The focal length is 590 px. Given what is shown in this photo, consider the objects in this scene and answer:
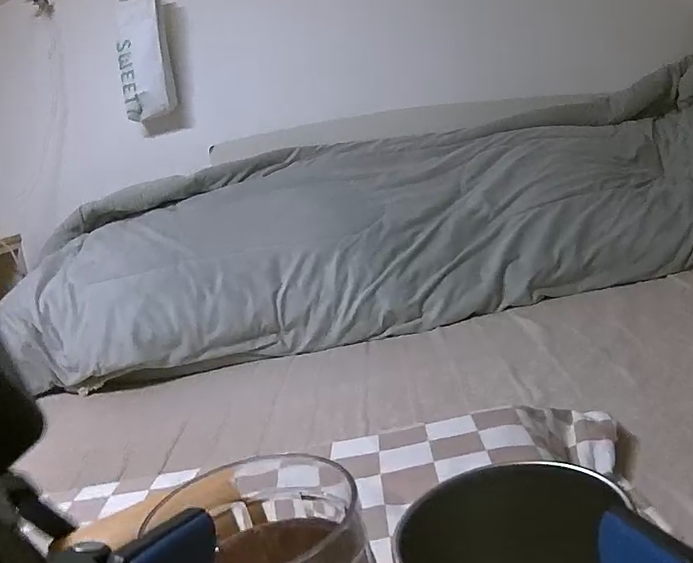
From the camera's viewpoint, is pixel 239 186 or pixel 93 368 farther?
pixel 239 186

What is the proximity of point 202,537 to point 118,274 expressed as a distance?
3.500 feet

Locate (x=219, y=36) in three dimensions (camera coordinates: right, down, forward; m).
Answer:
(-0.317, -0.604, 1.353)

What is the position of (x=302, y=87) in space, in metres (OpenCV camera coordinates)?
(-0.111, -0.469, 1.384)

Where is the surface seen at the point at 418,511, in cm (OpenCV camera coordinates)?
(2.6, 8.4, 20.5)

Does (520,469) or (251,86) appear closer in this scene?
(520,469)

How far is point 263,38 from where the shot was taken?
1357 millimetres

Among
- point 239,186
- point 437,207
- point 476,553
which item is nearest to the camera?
point 476,553

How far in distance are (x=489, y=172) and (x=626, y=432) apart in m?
0.765

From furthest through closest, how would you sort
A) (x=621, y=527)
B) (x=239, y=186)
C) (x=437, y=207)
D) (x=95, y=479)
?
(x=239, y=186) > (x=437, y=207) > (x=95, y=479) > (x=621, y=527)

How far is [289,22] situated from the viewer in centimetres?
134.9

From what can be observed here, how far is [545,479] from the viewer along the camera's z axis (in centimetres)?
20.8

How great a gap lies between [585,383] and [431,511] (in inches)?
21.08

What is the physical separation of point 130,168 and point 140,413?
28.91 inches

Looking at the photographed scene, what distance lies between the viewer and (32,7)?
4.313 ft

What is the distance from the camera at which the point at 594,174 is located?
3.759 ft

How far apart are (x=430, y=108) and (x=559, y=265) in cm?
55.3

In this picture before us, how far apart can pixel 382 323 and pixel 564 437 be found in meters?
0.553

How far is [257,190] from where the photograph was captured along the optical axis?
4.136 feet

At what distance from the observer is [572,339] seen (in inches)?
32.69

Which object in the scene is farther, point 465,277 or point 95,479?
point 465,277

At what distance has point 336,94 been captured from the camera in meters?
1.390

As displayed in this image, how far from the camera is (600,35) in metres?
1.355
